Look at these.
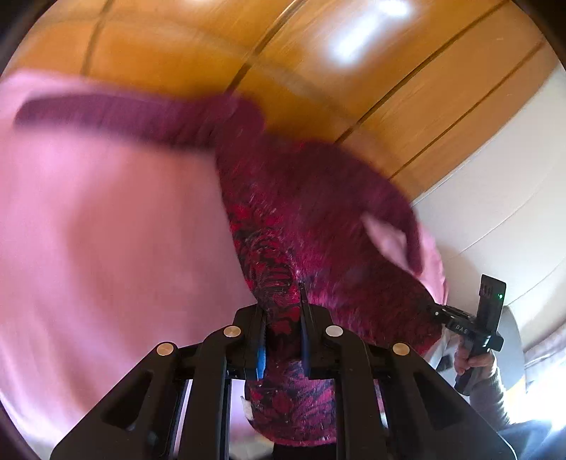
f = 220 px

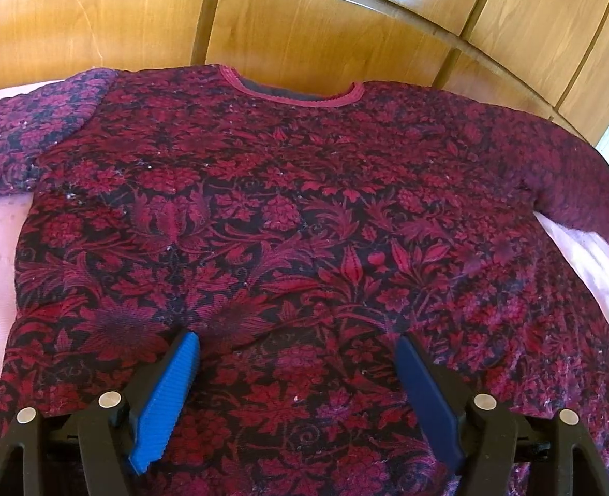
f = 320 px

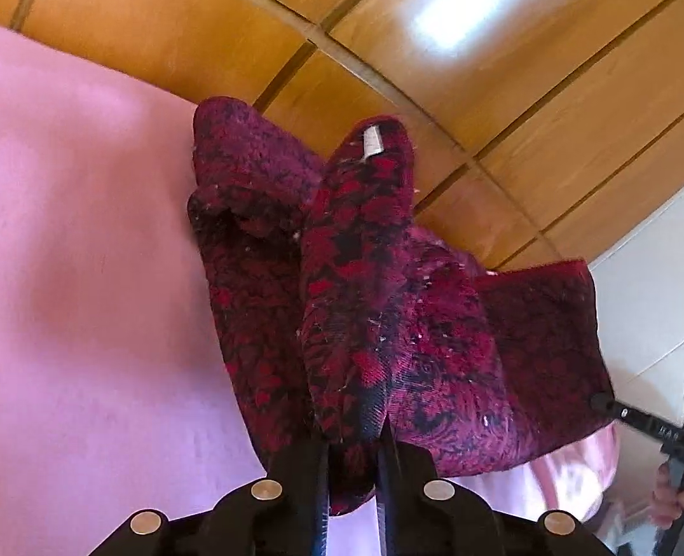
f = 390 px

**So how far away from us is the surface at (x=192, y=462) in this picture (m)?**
0.159m or so.

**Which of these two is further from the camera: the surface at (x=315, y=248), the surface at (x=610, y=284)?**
The surface at (x=610, y=284) is more distant.

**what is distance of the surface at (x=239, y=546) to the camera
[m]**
It's 0.056m away.

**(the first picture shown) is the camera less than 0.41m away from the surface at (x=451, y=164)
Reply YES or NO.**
NO

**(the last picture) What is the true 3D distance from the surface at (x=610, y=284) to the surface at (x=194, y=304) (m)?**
My estimate is 1.375m.

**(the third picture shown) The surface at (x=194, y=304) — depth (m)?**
0.224m, roughly.

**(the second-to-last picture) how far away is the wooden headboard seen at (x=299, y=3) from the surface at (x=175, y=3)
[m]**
They're about 0.157m apart.

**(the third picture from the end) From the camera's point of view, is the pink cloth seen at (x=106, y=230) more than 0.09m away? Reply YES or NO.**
YES

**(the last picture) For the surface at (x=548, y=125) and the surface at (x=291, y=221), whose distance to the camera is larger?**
The surface at (x=548, y=125) is further away.

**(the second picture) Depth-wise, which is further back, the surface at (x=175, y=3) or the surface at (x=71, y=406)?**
The surface at (x=175, y=3) is more distant.

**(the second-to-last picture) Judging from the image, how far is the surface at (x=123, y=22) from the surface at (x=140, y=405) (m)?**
My estimate is 0.422m.

